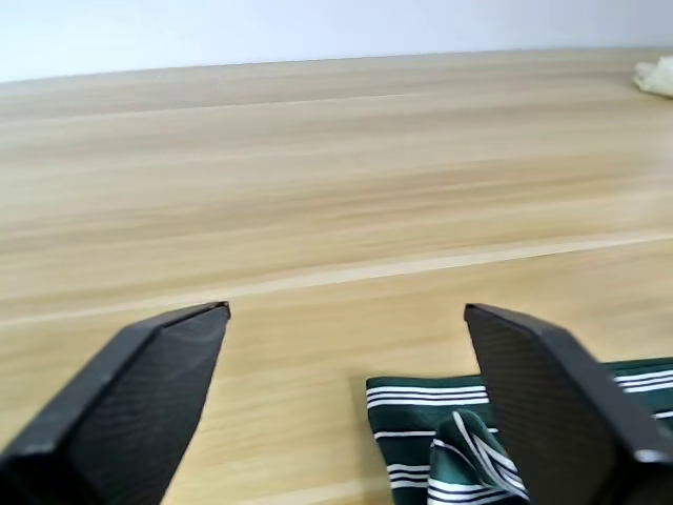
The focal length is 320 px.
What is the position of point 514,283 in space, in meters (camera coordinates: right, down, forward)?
(0.120, 0.006, 0.220)

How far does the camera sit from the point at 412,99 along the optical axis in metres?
0.442

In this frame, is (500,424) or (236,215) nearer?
(500,424)

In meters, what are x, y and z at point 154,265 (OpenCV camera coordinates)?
(-0.140, -0.007, 0.238)

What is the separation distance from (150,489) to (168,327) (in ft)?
0.098

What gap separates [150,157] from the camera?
13.66 inches

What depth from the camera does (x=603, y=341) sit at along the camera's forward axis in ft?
0.620

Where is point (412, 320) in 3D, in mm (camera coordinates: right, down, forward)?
(45, 29, 201)

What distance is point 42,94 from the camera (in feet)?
1.475

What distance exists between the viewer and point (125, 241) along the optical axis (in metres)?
0.257

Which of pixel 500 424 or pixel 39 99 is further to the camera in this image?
pixel 39 99

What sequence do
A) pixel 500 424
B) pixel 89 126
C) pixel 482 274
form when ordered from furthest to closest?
pixel 89 126, pixel 482 274, pixel 500 424

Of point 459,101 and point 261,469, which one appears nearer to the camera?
point 261,469

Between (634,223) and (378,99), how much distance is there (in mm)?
334

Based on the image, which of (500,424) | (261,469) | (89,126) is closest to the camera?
(500,424)

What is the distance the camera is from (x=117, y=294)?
221 mm

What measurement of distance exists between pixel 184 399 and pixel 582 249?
0.279m

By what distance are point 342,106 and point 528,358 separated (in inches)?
17.46

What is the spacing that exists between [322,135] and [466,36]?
34.6 centimetres

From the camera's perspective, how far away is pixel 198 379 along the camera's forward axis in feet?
0.259

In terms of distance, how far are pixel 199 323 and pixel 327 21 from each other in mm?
563

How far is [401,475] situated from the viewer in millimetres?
144

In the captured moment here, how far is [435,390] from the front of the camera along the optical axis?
0.168 meters
